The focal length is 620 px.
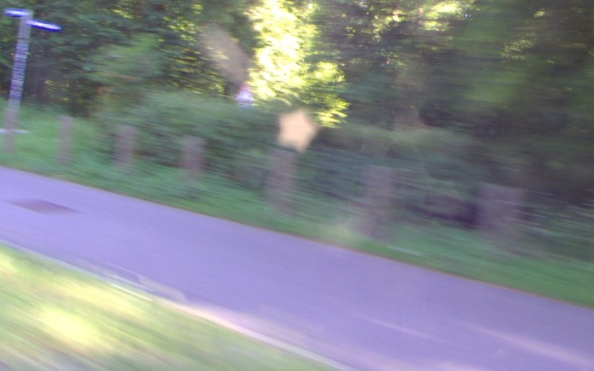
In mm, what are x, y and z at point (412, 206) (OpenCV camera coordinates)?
(1585, 282, 8340)

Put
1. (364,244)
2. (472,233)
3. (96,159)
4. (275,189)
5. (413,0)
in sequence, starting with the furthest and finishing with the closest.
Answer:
(96,159), (413,0), (275,189), (472,233), (364,244)

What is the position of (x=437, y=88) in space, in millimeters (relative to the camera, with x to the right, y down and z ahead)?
(2188, -1438, 9303)

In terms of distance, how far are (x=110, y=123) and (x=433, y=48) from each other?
6.32 metres

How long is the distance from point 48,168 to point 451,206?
7.18m

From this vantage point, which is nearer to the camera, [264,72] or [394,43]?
[394,43]

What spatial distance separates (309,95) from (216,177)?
201 cm

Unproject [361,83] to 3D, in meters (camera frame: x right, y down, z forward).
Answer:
(1.05, -1.59, 9.85)

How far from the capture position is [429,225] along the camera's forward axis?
8.18 metres

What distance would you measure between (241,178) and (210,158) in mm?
754

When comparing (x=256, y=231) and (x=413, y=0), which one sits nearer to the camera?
(x=256, y=231)

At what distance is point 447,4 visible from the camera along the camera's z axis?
32.9 feet

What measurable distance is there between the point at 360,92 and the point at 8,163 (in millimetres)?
6781

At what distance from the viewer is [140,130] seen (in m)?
11.4

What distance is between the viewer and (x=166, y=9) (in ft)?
90.0

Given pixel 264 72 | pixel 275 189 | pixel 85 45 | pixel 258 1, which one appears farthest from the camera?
pixel 264 72

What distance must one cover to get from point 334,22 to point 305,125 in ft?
6.39

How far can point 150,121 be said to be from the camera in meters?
11.4

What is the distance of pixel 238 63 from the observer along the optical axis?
96.4 ft

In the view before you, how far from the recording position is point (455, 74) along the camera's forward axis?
903cm

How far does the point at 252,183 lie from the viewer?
383 inches

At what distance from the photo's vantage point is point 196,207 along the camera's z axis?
9.12 m
